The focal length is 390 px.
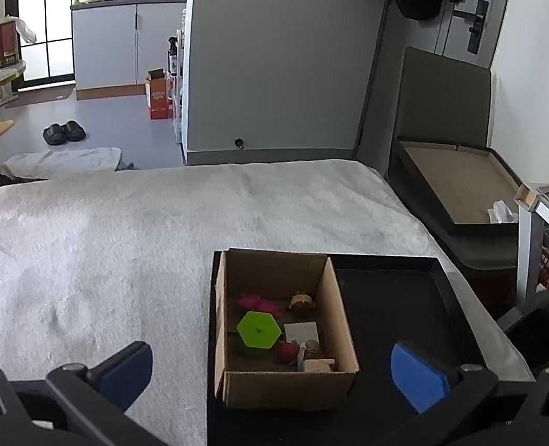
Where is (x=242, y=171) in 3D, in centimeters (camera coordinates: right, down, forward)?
(-7.4, -11.8, 88.7)

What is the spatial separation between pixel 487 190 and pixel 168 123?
5.785ft

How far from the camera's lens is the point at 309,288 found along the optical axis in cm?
54.2

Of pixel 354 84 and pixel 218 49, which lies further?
pixel 354 84

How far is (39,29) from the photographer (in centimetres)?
238.4

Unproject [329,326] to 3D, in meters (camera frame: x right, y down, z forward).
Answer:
(0.070, 0.131, 0.479)

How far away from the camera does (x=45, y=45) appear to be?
2.477m

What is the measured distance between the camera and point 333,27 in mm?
1574

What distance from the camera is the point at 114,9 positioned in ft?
7.070

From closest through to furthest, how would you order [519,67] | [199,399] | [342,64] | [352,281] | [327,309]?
[199,399], [327,309], [352,281], [519,67], [342,64]

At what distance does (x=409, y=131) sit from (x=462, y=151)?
19.6cm

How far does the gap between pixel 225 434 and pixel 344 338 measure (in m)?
0.173

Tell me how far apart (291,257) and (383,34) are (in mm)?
1512

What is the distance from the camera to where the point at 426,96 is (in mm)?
984

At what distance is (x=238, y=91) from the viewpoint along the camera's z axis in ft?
5.439

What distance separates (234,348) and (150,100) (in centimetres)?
199.1

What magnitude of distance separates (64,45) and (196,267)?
287.8cm

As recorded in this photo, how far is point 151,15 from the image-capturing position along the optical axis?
225.7cm

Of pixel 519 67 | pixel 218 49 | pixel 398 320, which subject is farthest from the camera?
pixel 218 49

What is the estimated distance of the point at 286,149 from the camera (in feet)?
6.234

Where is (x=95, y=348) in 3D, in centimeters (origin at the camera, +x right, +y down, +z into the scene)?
(-23.4, 16.0, 44.8)

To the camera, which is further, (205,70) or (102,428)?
(205,70)

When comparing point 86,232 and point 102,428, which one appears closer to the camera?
point 102,428
